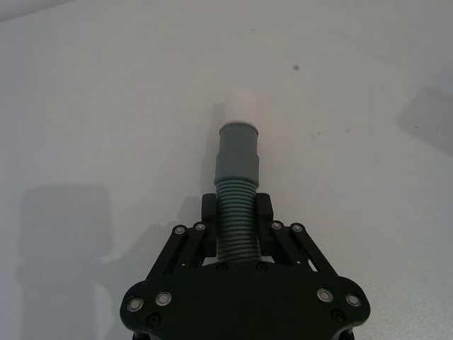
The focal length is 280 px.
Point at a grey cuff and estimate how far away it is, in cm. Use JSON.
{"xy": [237, 153], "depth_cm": 17.5}
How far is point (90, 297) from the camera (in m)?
0.17
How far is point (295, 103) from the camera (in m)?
0.23
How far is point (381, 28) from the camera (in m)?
0.27
